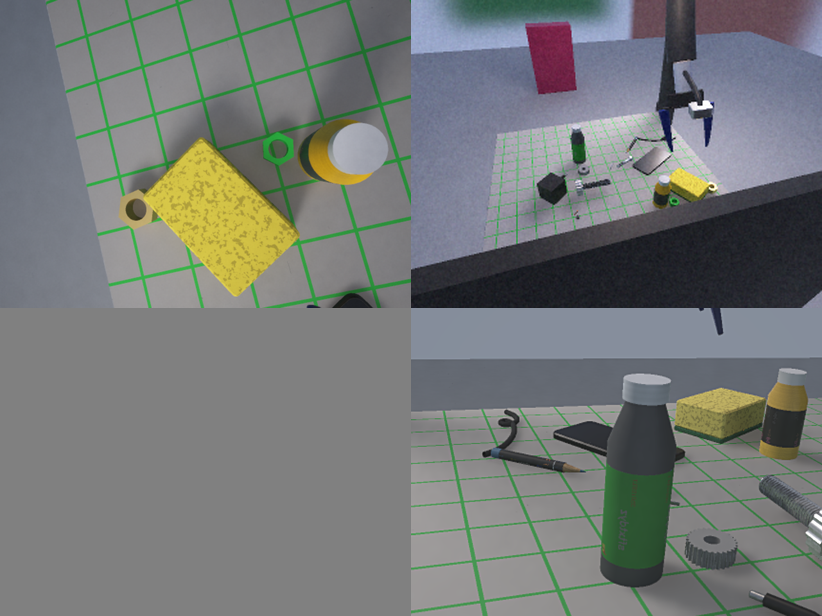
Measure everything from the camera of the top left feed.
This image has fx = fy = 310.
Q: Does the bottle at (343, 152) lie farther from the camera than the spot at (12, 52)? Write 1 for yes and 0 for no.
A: 0
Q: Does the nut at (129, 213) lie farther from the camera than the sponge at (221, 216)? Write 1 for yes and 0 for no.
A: 1
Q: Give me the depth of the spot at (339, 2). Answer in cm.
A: 28.1 cm
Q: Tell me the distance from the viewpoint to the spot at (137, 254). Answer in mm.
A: 299 mm
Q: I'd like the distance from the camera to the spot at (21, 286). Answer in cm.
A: 117.4 cm
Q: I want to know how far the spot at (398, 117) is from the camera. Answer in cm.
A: 26.8 cm
